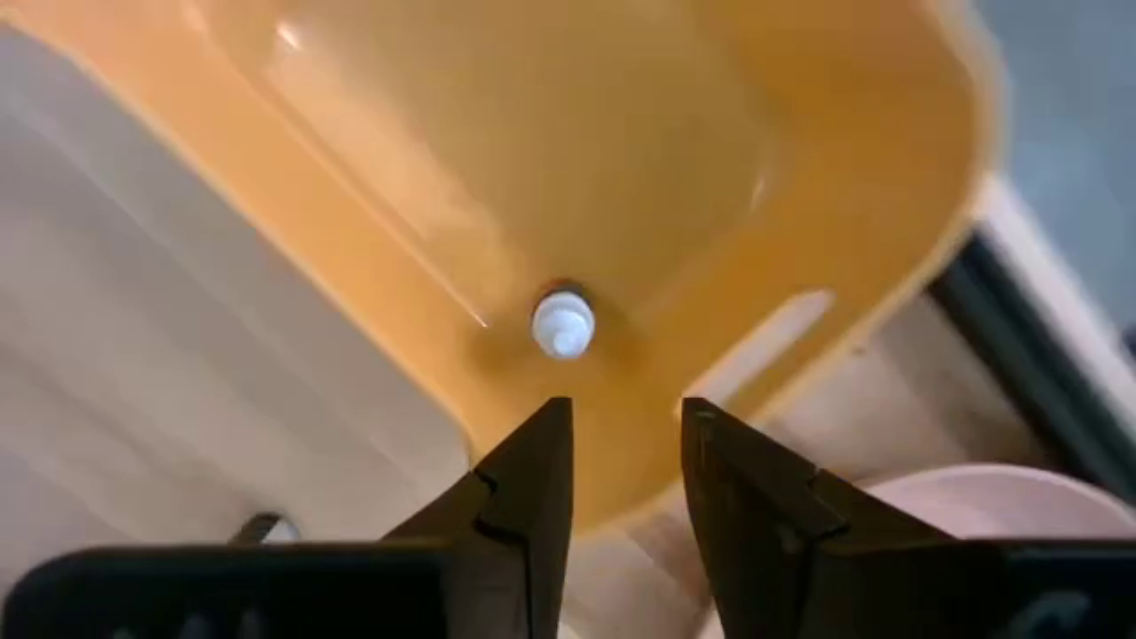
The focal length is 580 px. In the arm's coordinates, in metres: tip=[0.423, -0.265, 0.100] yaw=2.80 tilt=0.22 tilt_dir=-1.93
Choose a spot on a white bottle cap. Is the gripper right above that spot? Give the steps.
White bottle cap: at (561, 318)
Where the gripper would land: (607, 337)
Error right in the picture ~ -0.015 m
Error up in the picture ~ 0.010 m
Picture right, in the arm's axes = (cos(yaw), sin(yaw)) = (cos(2.80), sin(2.80)) = (-0.942, 0.335)
Picture up, in the arm's axes = (-sin(yaw), cos(yaw)) = (-0.335, -0.942)
Move = error right * picture right + error up * picture up = -0.015 * (-0.942, 0.335) + 0.010 * (-0.335, -0.942) = (0.011, -0.014) m
Goal = tip + move = (0.423, -0.265) + (0.011, -0.014) = (0.434, -0.279) m
Distance to move = sqrt(0.011**2 + (-0.014)**2) = 0.018 m
Lined up (within 0.02 m)? 0.018 < 0.02, so yes
